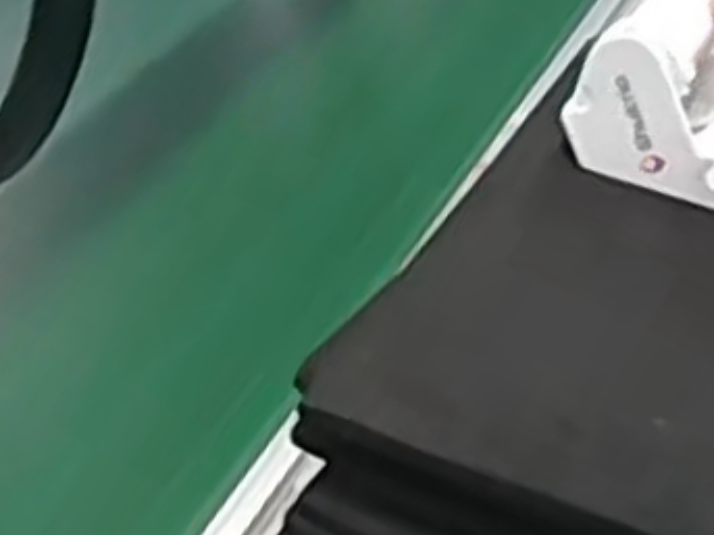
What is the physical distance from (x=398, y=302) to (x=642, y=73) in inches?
6.38

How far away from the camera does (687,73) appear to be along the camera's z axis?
620 mm

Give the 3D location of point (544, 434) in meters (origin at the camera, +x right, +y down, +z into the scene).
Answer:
(0.070, 0.062, 0.503)

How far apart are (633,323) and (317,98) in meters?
0.526

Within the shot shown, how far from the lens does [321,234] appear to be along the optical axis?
0.973 metres

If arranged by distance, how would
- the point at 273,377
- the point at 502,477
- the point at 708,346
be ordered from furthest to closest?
1. the point at 273,377
2. the point at 708,346
3. the point at 502,477

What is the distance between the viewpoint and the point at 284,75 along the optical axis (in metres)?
1.030

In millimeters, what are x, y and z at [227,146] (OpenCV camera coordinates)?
(-91, -86, 970)

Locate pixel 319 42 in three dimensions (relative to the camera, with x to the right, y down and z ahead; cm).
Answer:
(-2.9, -17.6, 106.5)

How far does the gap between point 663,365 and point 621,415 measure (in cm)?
3.3

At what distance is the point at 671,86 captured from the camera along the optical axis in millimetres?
616

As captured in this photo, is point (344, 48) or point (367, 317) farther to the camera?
point (344, 48)

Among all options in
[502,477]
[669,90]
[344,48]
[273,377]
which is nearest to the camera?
[502,477]

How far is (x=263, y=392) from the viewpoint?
33.72 inches

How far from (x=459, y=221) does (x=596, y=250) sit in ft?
0.207

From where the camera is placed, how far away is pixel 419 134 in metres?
1.074

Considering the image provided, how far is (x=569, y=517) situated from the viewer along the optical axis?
1.600ft

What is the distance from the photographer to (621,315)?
0.562m

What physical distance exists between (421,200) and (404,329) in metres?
0.495

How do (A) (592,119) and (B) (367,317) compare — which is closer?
(B) (367,317)

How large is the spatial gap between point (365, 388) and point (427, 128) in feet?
1.905

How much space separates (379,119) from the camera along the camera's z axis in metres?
1.059

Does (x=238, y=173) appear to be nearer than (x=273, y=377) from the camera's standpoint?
No
